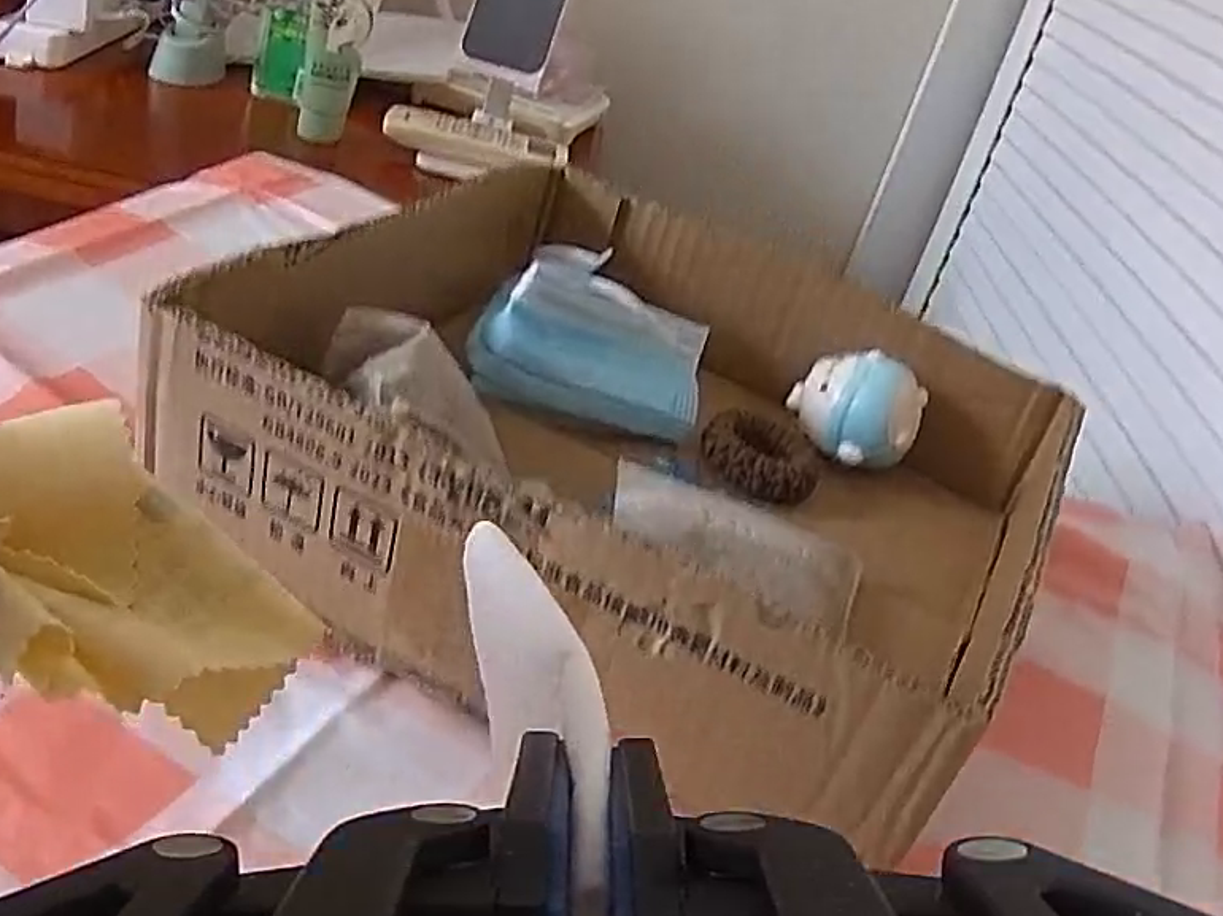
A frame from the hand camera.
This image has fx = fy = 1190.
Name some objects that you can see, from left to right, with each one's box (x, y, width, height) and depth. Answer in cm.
1. cardboard box: [143, 170, 939, 694], 30.9 cm
2. clear plastic bag: [322, 306, 188, 172], 35.5 cm
3. white power strip: [383, 105, 186, 74], 81.3 cm
4. blue tissue pack: [467, 248, 240, 195], 42.4 cm
5. clear plastic bag: [612, 460, 250, 173], 36.7 cm
6. brown hair tie: [700, 410, 120, 96], 43.2 cm
7. blue white toy: [788, 351, 140, 117], 44.9 cm

